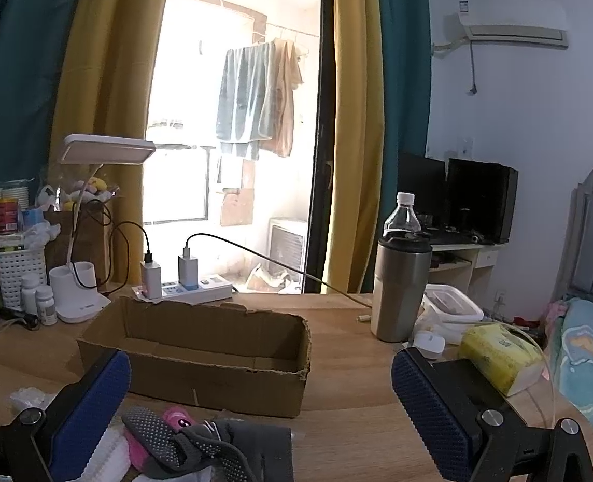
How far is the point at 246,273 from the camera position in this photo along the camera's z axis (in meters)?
2.352

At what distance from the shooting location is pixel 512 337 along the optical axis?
0.382 m

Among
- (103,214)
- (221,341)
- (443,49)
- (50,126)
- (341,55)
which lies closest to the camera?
(221,341)

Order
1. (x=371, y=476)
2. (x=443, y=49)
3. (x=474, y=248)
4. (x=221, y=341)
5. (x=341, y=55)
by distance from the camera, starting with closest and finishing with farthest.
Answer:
(x=371, y=476), (x=221, y=341), (x=341, y=55), (x=474, y=248), (x=443, y=49)

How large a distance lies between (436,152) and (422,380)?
228.1 cm

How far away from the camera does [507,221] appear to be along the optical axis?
1611mm

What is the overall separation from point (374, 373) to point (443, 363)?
10.9 cm

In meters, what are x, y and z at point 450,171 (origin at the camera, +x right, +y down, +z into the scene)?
(0.980, -0.440, 1.829)

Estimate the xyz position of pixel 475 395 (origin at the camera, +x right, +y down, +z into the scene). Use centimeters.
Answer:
(23.7, 19.3, 33.1)

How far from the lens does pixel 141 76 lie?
597 millimetres

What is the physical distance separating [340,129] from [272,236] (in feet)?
3.671

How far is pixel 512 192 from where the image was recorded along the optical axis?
1.583 m

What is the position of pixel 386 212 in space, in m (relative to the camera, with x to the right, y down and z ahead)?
(0.357, -0.115, 1.229)

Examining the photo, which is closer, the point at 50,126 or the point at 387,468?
the point at 387,468

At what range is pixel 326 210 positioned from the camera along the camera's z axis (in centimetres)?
143.5

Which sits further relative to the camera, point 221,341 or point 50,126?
point 50,126

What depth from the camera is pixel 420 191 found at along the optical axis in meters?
1.693

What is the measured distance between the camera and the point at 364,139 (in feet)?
3.661

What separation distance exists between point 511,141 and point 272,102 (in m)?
1.561

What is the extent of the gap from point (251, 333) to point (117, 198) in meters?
0.465

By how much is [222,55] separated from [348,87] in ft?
3.851

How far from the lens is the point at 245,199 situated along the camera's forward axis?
6.658 ft

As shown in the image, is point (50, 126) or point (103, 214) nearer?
point (103, 214)
